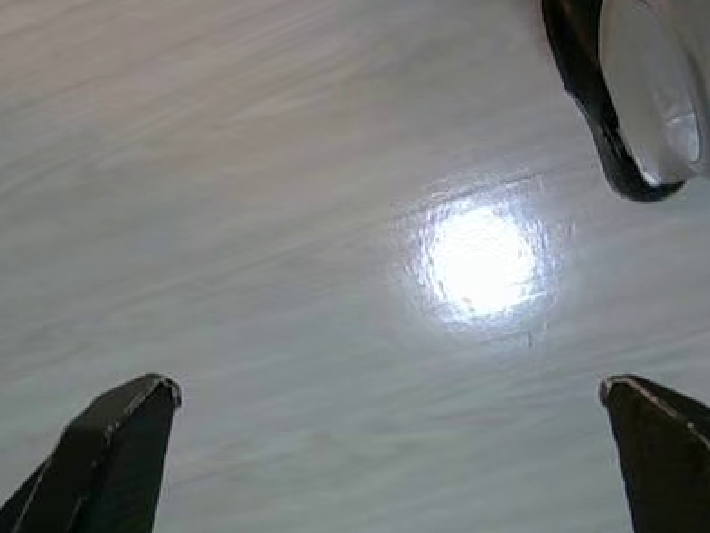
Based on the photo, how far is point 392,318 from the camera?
639 mm

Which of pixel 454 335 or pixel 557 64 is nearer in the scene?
pixel 557 64

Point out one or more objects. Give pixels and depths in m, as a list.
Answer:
- pale wooden floor (206,123): 0.584 m

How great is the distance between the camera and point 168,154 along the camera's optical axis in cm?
59.3

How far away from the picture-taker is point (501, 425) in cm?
66.8

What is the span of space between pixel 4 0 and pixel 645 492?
60.1 centimetres

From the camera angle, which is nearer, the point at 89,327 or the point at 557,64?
the point at 557,64

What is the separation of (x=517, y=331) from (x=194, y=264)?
28.4 centimetres

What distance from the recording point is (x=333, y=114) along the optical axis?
581 mm

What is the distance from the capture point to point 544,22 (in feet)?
1.776

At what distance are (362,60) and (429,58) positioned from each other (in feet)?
0.168

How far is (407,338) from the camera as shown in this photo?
644mm

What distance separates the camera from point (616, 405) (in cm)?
11.2

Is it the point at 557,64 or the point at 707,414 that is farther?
the point at 557,64

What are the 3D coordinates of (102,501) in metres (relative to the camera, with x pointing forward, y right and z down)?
(0.078, -0.027, 0.025)

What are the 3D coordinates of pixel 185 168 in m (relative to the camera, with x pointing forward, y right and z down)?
(0.597, -0.138, -0.079)

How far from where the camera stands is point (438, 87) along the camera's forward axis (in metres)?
0.574

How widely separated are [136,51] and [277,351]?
0.274m
